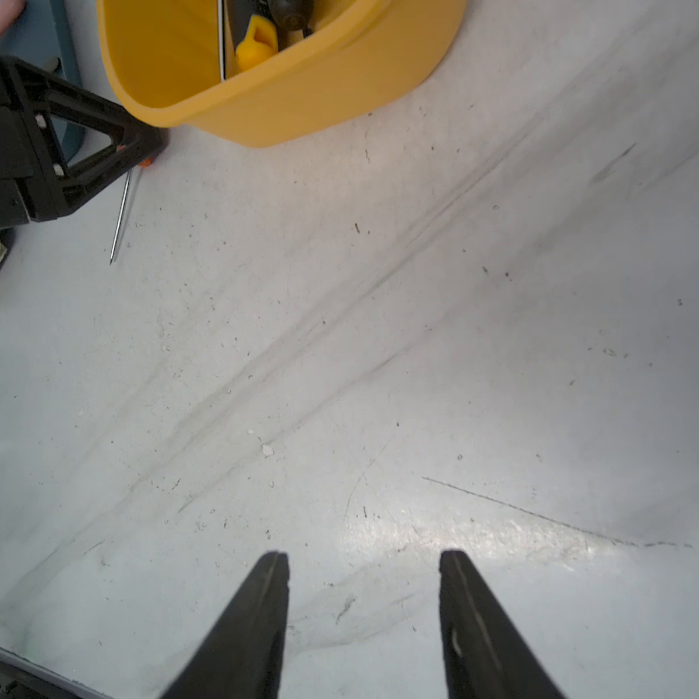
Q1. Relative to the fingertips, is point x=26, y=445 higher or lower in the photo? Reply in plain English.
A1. Point x=26, y=445 is higher in the photo.

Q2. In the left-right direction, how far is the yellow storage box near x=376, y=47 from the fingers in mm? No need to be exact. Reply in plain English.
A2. Lining my fingers up with the yellow storage box takes a sideways move of 4 mm right.

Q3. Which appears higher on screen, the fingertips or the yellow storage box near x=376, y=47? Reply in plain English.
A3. The yellow storage box near x=376, y=47 is higher in the shot.

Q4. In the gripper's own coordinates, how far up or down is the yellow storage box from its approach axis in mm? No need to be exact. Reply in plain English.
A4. In the tool frame, the up-or-down offset from the tool line to the yellow storage box is 114 mm up.

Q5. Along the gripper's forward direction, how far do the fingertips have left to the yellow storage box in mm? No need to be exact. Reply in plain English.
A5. Counting only the direction the gripper points, the yellow storage box is ahead of the jaw tips by 100 mm.

